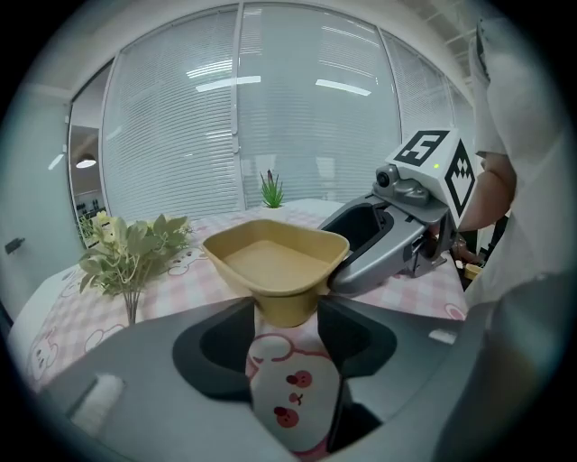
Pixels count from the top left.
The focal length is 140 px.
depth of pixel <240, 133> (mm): 599
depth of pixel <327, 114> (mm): 615
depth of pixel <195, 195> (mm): 670
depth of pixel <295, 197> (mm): 769
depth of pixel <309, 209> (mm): 549
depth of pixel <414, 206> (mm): 107
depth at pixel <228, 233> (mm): 195
